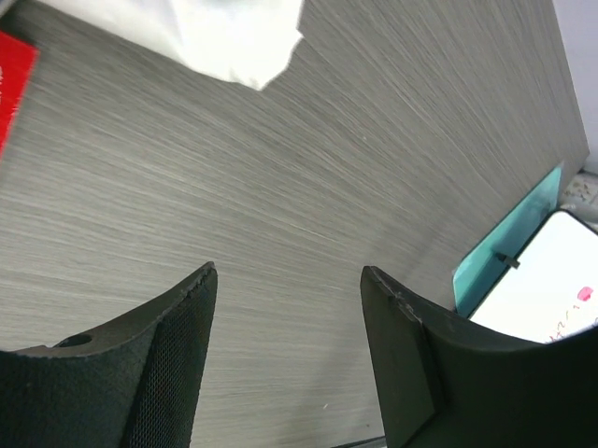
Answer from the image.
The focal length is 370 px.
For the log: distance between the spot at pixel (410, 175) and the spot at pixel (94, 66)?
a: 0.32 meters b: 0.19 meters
a: 0.32 meters
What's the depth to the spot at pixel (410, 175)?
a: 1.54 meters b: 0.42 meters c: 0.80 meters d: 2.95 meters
b: 0.42 meters
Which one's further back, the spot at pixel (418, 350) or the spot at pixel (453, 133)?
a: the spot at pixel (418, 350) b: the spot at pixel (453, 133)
b: the spot at pixel (453, 133)
